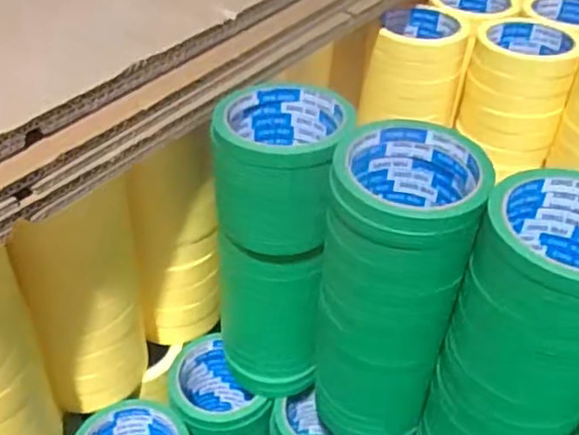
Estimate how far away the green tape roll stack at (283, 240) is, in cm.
48.4
